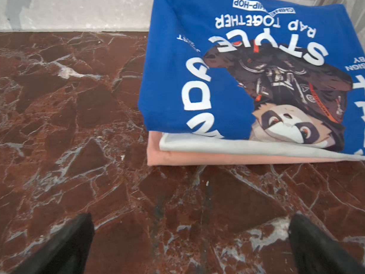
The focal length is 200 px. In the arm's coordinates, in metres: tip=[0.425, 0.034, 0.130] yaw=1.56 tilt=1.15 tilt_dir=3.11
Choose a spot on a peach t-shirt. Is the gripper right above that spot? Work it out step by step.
Peach t-shirt: at (219, 159)
Going straight down, the gripper lands at: (181, 253)
Offset right in the image ≈ 0.041 m
Offset up in the image ≈ 0.080 m
Image right, in the arm's axes = (cos(yaw), sin(yaw)) = (cos(1.56), sin(1.56)) = (0.011, 1.000)
Image up, in the arm's axes = (-sin(yaw), cos(yaw)) = (-1.000, 0.011)
Move = offset right × image right + offset up × image up = 0.041 × (0.011, 1.000) + 0.080 × (-1.000, 0.011) = (-0.080, 0.042) m
Goal = tip + move = (0.425, 0.034) + (-0.080, 0.042) = (0.345, 0.076) m
Distance to move = √((-0.080)² + 0.042²) = 0.090 m
Lined up (within 0.02 m)? 0.090 ≥ 0.02, so no
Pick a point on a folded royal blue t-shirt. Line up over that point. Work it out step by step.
Folded royal blue t-shirt: at (250, 68)
Going straight down, the gripper lands at: (181, 253)
Offset right in the image ≈ 0.078 m
Offset up in the image ≈ 0.162 m
Image right, in the arm's axes = (cos(yaw), sin(yaw)) = (cos(1.56), sin(1.56)) = (0.011, 1.000)
Image up, in the arm's axes = (-sin(yaw), cos(yaw)) = (-1.000, 0.011)
Move = offset right × image right + offset up × image up = 0.078 × (0.011, 1.000) + 0.162 × (-1.000, 0.011) = (-0.161, 0.080) m
Goal = tip + move = (0.425, 0.034) + (-0.161, 0.080) = (0.264, 0.114) m
Distance to move = √((-0.161)² + 0.080²) = 0.180 m
Lined up before the move (within 0.02 m)? 0.180 ≥ 0.02, so no
